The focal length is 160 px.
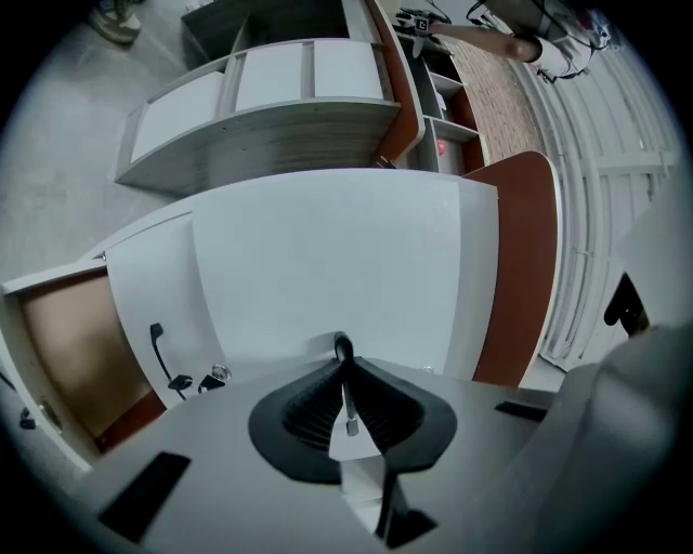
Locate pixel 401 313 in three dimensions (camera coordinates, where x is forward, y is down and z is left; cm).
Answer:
(12.9, 3.0, -4.6)

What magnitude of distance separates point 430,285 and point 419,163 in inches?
28.70

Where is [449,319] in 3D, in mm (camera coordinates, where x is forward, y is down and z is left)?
(134, 39, -97)

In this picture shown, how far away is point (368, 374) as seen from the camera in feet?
0.268

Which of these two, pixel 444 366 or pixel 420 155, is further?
pixel 420 155

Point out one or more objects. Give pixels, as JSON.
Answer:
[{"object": "drawer", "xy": [85, 338]}]

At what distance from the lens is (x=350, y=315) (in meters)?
0.126

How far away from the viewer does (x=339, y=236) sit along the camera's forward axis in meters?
0.118

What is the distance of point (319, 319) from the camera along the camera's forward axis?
0.415 feet

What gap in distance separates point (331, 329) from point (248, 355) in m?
0.079

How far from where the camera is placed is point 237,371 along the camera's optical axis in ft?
0.414

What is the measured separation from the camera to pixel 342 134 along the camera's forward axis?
304 mm

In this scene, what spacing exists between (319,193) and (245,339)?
13.2cm

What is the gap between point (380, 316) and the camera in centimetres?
12.8

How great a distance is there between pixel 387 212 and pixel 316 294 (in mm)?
83

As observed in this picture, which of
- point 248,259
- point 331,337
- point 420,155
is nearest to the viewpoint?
point 248,259

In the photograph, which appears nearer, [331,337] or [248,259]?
[248,259]

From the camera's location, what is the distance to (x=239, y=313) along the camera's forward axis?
4.54 inches
